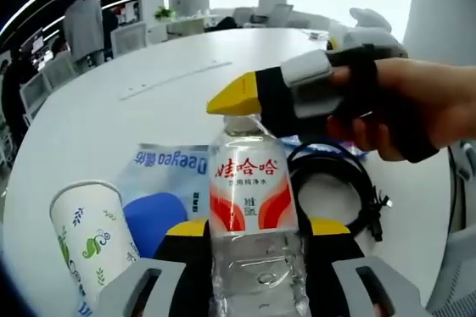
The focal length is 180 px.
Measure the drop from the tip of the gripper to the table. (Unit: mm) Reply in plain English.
The tips are 29 mm up.
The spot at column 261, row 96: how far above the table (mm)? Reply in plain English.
It's 89 mm up.
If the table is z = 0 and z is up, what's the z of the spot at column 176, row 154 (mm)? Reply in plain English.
Its height is 21 mm.
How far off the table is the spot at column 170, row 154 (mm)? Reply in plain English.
It's 19 mm up.
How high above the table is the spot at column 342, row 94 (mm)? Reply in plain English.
It's 102 mm up.
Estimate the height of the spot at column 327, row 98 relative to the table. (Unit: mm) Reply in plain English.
It's 96 mm up.
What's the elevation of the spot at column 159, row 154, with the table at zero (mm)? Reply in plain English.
Its height is 18 mm.
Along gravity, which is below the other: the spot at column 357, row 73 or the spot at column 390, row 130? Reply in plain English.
It's the spot at column 390, row 130.
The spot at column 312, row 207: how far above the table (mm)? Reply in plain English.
Its height is 0 mm.
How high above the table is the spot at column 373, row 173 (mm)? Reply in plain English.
It's 0 mm up.
